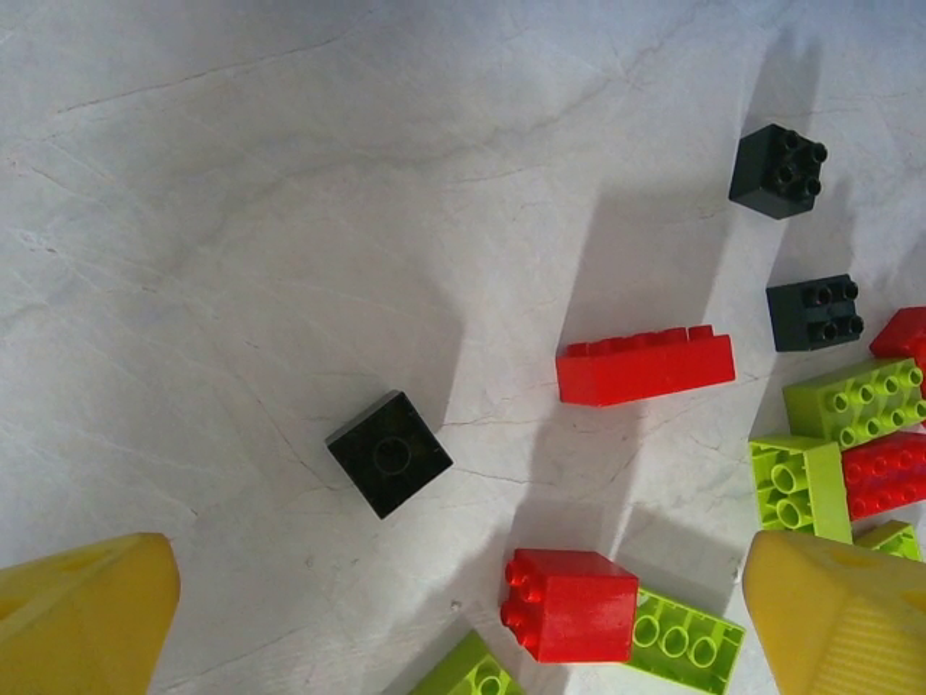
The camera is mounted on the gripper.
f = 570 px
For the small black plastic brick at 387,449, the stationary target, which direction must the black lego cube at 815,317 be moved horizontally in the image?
left

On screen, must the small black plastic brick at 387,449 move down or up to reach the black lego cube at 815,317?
up

